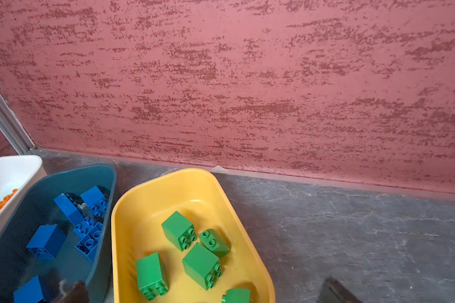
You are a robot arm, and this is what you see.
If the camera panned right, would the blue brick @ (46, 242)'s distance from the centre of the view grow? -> Yes.
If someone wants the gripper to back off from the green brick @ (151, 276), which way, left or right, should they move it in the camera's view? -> Right.
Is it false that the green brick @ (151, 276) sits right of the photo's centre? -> Yes.
